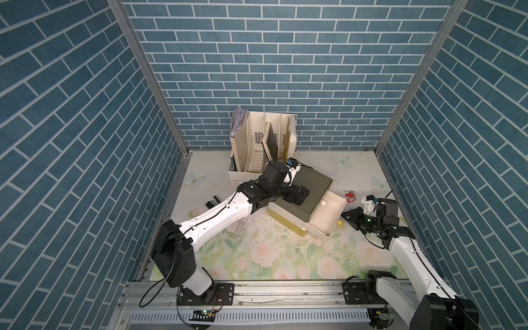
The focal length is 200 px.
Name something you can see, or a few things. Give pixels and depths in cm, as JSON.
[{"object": "olive drawer cabinet", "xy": [296, 217], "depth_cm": 79.8}, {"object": "white file organizer rack", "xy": [262, 139], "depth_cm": 99.2}, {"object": "purple paper folder", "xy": [235, 125], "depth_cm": 90.8}]
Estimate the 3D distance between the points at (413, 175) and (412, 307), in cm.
64.5
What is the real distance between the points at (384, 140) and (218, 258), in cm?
109.5
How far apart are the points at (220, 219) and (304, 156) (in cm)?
81.5
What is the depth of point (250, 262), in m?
0.829
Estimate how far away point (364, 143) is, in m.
1.240
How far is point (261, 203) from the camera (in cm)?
56.8
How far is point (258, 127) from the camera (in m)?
1.118
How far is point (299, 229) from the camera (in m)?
0.844
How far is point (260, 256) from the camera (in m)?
0.847
